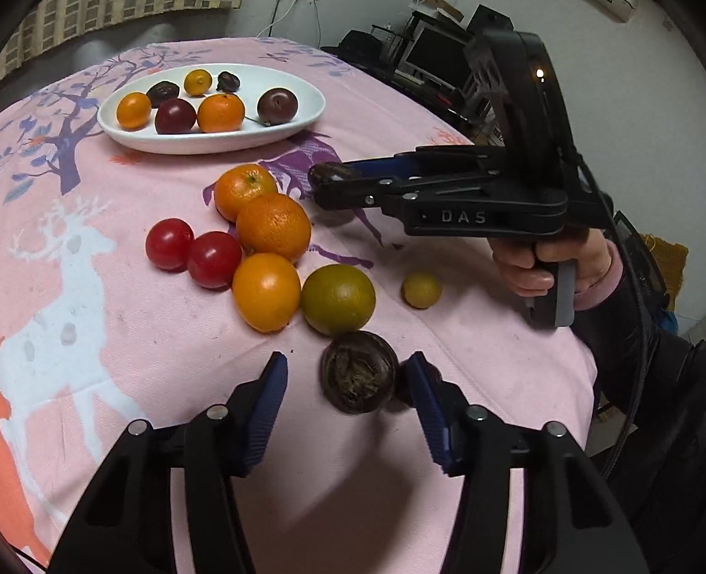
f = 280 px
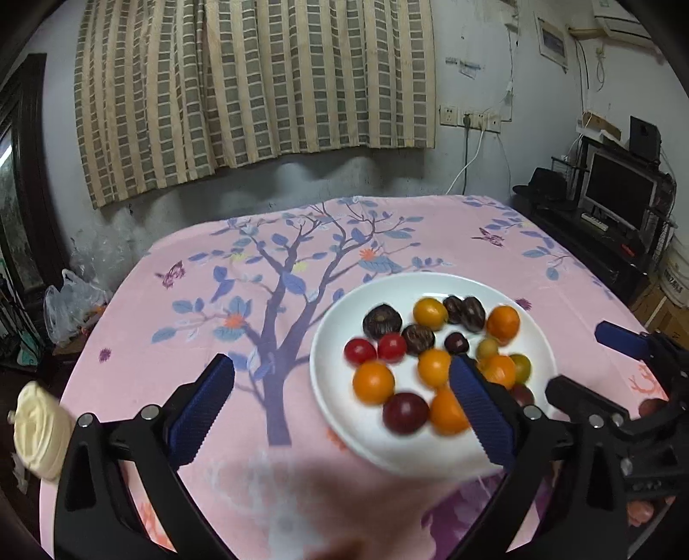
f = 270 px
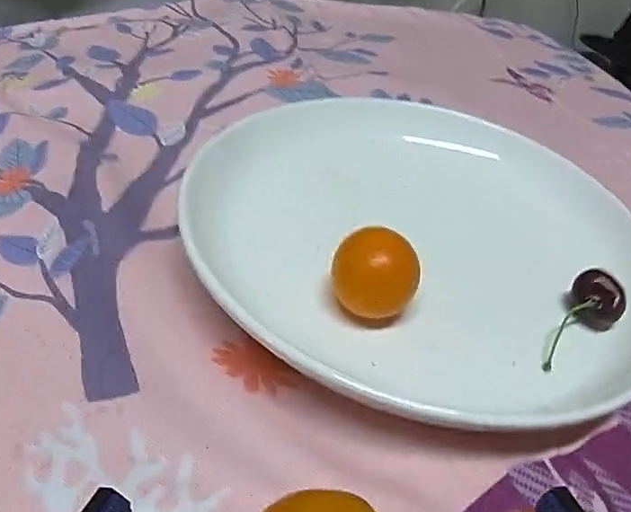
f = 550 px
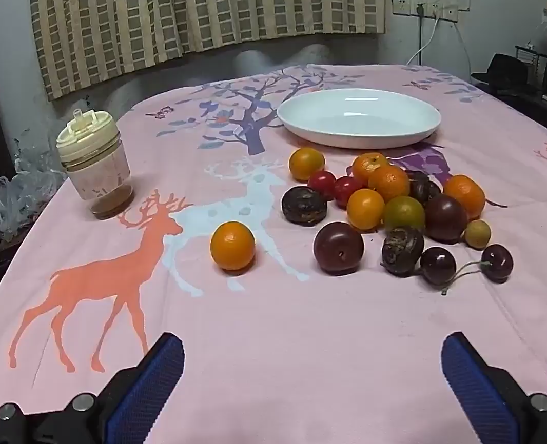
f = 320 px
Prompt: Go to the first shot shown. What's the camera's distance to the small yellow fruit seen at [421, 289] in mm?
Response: Approximately 171 millimetres

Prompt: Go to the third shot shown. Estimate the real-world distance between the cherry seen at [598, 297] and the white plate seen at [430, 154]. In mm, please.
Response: Approximately 152 millimetres

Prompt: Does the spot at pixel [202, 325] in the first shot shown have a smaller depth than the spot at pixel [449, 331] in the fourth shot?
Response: Yes

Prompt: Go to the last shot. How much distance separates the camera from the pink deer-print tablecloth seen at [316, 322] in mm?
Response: Approximately 208 millimetres

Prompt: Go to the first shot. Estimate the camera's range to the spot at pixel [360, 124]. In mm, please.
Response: Approximately 315 millimetres

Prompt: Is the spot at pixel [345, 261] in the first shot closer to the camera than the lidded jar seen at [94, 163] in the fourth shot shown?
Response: Yes

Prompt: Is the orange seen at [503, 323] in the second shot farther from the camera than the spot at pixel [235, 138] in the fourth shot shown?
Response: No

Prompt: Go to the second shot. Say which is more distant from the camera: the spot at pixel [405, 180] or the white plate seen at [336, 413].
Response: The spot at pixel [405, 180]

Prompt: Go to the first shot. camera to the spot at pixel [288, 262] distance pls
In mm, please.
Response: Approximately 140 millimetres

